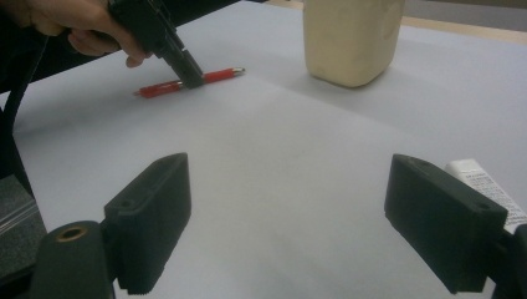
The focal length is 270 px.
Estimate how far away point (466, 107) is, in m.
0.255
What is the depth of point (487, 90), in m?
0.269
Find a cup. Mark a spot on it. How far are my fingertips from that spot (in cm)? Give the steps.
Where the fingertips would meet: pixel (284, 165), depth ≈ 11.2 cm
Cup: pixel (352, 28), depth ≈ 25.3 cm
Ahead = object depth - fingertip depth = 25.3 - 11.2 = 14.1 cm
Right of the fingertips ≈ 7.5 cm
Down from the fingertips ≈ -12.0 cm
Total distance = √(ahead² + right² + down²) = √(14.1² + 7.5² + (-12.0)²) = 20.0 cm
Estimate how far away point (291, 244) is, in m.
0.178
